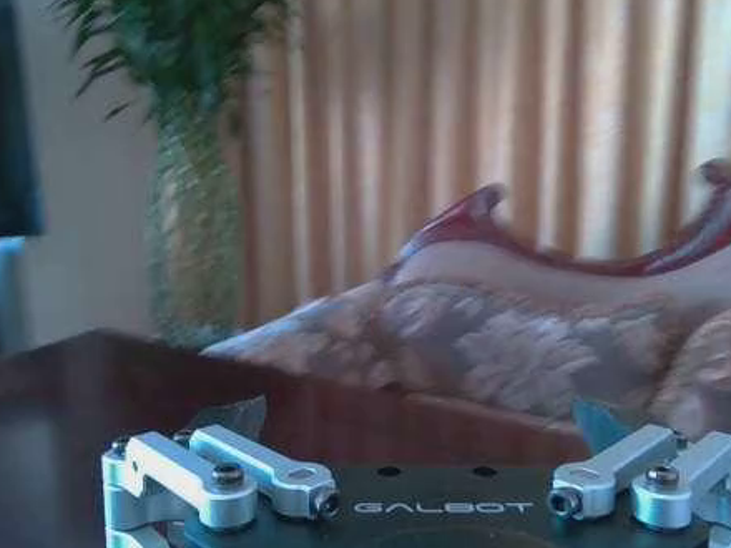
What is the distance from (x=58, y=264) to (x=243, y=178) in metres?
0.841

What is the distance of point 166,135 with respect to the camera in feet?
6.922

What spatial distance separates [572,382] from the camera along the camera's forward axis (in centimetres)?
143.9

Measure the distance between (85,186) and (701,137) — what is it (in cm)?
236.9

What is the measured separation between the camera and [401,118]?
248.1 cm

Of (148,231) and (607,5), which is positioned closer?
(607,5)

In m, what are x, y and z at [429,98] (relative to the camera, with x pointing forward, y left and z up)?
(2.402, -0.240, 0.655)

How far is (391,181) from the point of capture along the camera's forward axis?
2.570m

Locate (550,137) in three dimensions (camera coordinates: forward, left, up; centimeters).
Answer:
(219.5, -63.7, 47.2)

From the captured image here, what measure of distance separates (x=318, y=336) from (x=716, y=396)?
2.845ft

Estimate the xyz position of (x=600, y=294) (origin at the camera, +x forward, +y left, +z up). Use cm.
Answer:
(156.8, -57.6, -5.0)

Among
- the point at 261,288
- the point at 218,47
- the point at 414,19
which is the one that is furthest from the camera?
the point at 261,288

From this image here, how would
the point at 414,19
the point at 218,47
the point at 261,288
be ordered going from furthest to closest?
the point at 261,288, the point at 414,19, the point at 218,47

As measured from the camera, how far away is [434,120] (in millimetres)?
2414

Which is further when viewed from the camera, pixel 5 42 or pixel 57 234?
pixel 57 234

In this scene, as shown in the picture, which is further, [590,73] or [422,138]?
[422,138]

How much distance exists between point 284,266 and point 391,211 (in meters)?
0.586

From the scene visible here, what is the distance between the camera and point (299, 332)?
1542 millimetres

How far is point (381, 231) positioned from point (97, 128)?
51.09 inches

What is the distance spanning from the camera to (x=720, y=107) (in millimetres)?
1882

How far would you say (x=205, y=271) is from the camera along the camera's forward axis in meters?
2.225

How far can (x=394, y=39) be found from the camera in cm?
241.9

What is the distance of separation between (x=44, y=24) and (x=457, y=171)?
171.2 centimetres
